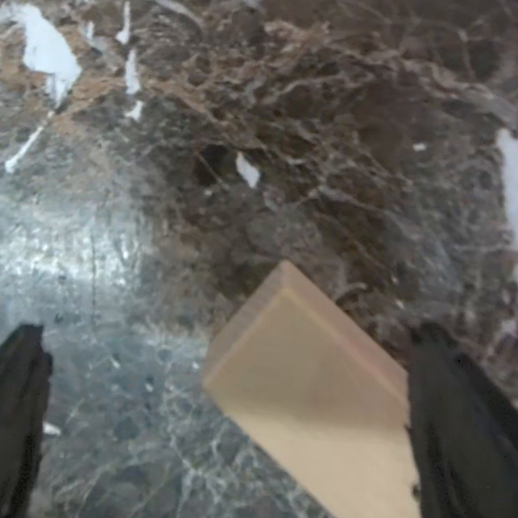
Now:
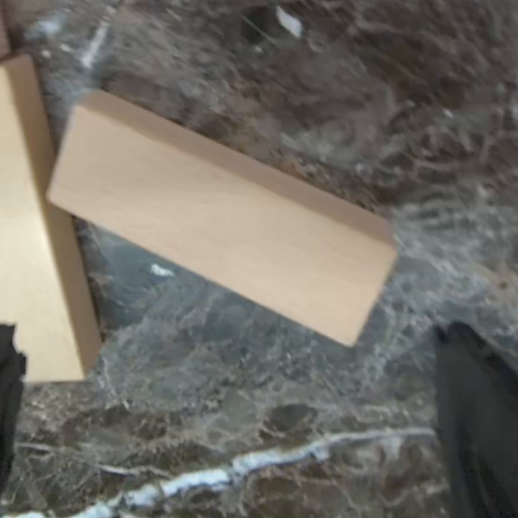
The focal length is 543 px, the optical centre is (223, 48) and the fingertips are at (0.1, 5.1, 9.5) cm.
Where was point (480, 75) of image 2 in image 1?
[438, 269]
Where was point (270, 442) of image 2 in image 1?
out of view
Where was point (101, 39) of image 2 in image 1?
[32, 143]
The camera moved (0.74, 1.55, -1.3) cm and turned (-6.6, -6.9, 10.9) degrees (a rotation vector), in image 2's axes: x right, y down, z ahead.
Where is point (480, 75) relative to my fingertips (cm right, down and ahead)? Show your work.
Match in image 1: (438, 269)
Lens distortion: small, but non-square pixels can throw off triangulation
Depth: about 13.5 cm
Right of the camera = (x - centre x) * depth / focal length = (480 - 223) * 13.5 / 543 = 6.4 cm
Down from the camera = (y - centre y) * depth / focal length = (75 - 48) * 13.5 / 543 = 0.7 cm
From the fingertips = (right, down, depth) - fingertips = (6.4, 0.7, 13.5) - (0.1, 5.1, 9.5) = (6.3, -4.4, 4.0) cm
Between the fingers? no
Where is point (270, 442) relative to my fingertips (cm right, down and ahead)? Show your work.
Match in image 1: out of view, so can't triangulate
Depth: about 16.8 cm
Right of the camera: about 1.4 cm
Down from the camera: about 11.4 cm
From the fingertips = (right, down, depth) - fingertips = (1.4, 11.4, 16.8) - (0.1, 5.1, 9.5) = (1.3, 6.3, 7.3) cm
Between the fingers? no
